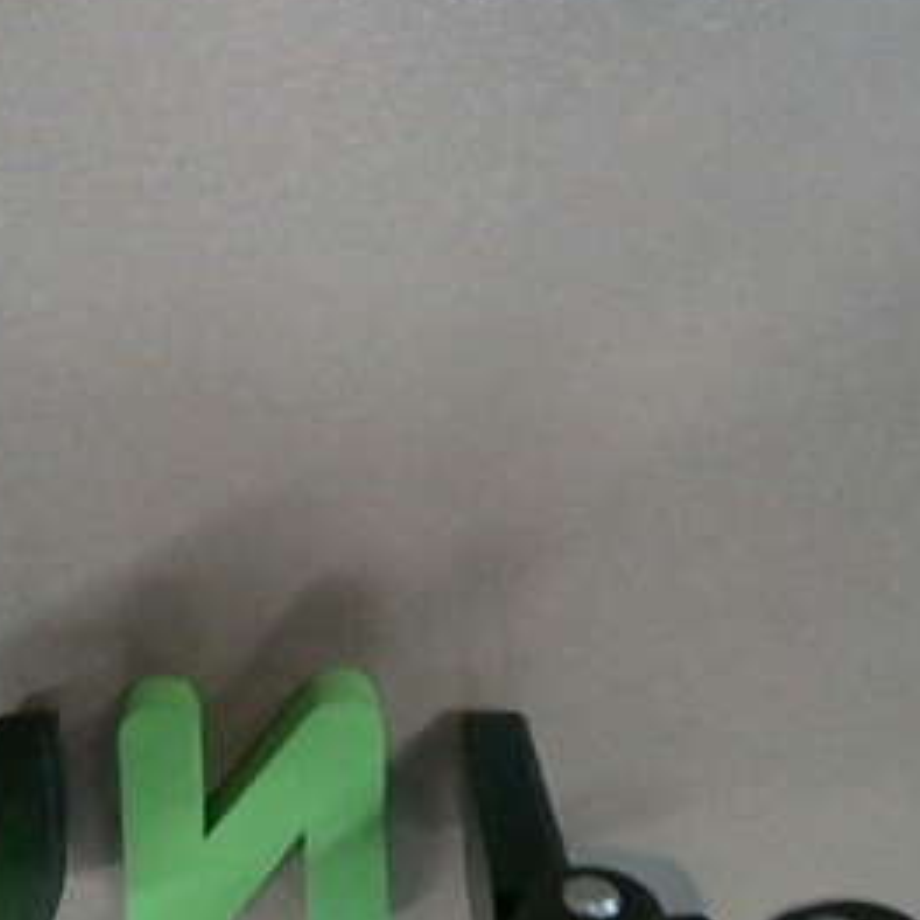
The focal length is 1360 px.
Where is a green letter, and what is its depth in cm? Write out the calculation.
Pixel: (313, 781)
Edge pixels: (125, 827), (384, 817)
Apparent span = √((384 − 125)² + (827 − 817)²) = 259 px
Physical span ≈ 2.9 cm
Distance = focal length × physical span / apparent span = 1360 × 2.9 / 259 = 15.2 cm
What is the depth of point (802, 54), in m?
0.15
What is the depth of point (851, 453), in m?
0.16
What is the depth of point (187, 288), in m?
0.15
